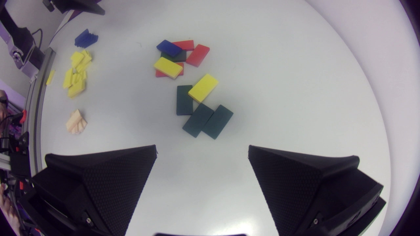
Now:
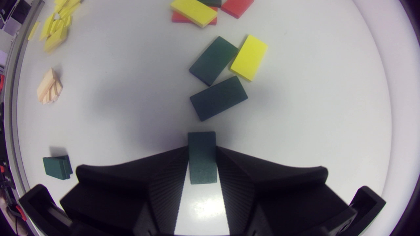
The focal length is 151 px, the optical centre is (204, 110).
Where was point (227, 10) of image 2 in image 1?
[190, 63]
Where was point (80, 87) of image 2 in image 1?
[100, 122]
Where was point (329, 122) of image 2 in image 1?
[284, 124]
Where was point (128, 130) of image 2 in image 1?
[135, 147]
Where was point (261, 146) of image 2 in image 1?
[221, 149]
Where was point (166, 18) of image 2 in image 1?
[152, 75]
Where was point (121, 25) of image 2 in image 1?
[124, 81]
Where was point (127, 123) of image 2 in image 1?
[134, 143]
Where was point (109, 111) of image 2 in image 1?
[122, 137]
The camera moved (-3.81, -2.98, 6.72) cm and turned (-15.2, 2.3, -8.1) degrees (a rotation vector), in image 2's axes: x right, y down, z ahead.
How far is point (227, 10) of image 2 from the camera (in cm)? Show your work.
Match in image 1: (190, 63)
Lens distortion: too large to triangulate
Depth ≈ 12.4 cm
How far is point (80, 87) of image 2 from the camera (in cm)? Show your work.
Match in image 1: (100, 122)
Lens distortion: too large to triangulate
Depth ≈ 11.3 cm
